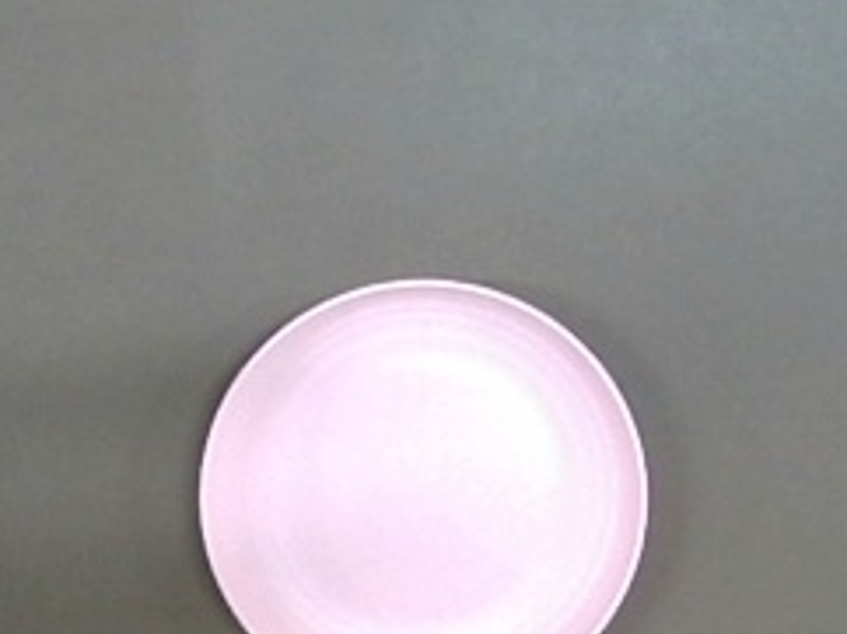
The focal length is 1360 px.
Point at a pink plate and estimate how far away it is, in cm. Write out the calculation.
Position in the image: (425, 502)
Edge pixels: (197, 499), (649, 499)
Size in the image = 649 - 197 = 452 px
True size: about 19.8 cm
Distance = focal length * true size / size in the image = 1360 * 19.8 / 452 = 59.6 cm
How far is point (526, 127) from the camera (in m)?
0.594
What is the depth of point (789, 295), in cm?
60.1
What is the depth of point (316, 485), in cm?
60.6
